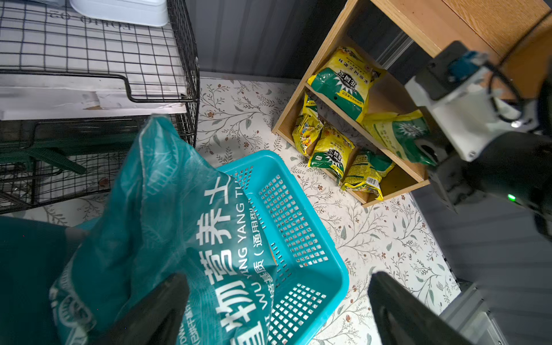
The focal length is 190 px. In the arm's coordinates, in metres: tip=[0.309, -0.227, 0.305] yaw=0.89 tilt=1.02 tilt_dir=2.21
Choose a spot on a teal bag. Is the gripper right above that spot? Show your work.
Teal bag: at (177, 222)
Where the gripper would land: (241, 283)
Offset right in the picture: about -0.056 m
Offset up in the picture: about 0.039 m
Picture right, in the arm's axes = (cos(yaw), sin(yaw)) = (cos(0.89), sin(0.89)) = (0.629, 0.777)
Picture up, in the arm's axes = (-sin(yaw), cos(yaw)) = (-0.777, 0.629)
Move = offset right * picture right + offset up * picture up = -0.056 * (0.629, 0.777) + 0.039 * (-0.777, 0.629) = (-0.066, -0.019) m
New position = tip + move = (0.309, -0.227) + (-0.066, -0.019) = (0.243, -0.246) m
Length of the move = sqrt((-0.066)^2 + (-0.019)^2) = 0.069 m
Lined up (within 0.02 m)? 0.069 >= 0.02, so no
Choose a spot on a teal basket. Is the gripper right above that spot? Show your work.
Teal basket: at (311, 284)
Where the gripper would land: (241, 283)
Offset right in the picture: about 0.163 m
Offset up in the picture: about -0.001 m
Picture right, in the arm's axes = (cos(yaw), sin(yaw)) = (cos(0.89), sin(0.89)) = (0.629, 0.777)
Picture up, in the arm's axes = (-sin(yaw), cos(yaw)) = (-0.777, 0.629)
Move = offset right * picture right + offset up * picture up = 0.163 * (0.629, 0.777) + (-0.001) * (-0.777, 0.629) = (0.103, 0.126) m
New position = tip + move = (0.309, -0.227) + (0.103, 0.126) = (0.412, -0.101) m
Length of the move = sqrt(0.103^2 + 0.126^2) = 0.163 m
Lined up (within 0.02 m)? 0.163 >= 0.02, so no
